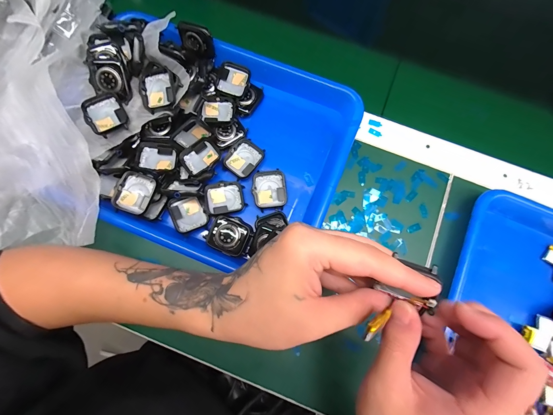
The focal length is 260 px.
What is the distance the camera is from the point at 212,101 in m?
0.315

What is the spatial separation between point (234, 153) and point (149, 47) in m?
0.145

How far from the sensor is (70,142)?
0.253 meters

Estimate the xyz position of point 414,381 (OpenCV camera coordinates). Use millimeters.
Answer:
(90, 113, 169)

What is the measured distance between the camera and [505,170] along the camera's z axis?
1.046 ft

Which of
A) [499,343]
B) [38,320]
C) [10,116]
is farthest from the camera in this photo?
[10,116]

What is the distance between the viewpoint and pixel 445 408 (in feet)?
0.497

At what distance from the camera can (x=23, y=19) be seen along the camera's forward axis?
0.848 feet

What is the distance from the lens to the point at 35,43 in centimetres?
26.6

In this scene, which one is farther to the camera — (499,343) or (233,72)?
(233,72)

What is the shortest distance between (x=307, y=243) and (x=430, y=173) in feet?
0.812

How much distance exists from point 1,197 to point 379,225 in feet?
1.313

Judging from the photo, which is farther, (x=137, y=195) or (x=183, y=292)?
(x=137, y=195)

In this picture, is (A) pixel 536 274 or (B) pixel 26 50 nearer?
(B) pixel 26 50

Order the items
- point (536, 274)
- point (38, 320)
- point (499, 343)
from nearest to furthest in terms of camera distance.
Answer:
point (499, 343), point (38, 320), point (536, 274)

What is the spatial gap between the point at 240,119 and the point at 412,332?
276mm

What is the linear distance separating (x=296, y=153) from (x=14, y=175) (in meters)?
0.299

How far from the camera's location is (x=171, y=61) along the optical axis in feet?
0.930

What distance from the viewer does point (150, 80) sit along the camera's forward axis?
0.292 meters

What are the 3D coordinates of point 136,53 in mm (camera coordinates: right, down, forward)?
(-148, -163, 275)

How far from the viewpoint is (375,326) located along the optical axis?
15.5cm

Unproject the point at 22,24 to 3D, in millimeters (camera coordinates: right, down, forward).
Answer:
(-253, -183, 259)

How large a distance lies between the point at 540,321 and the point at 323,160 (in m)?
0.286
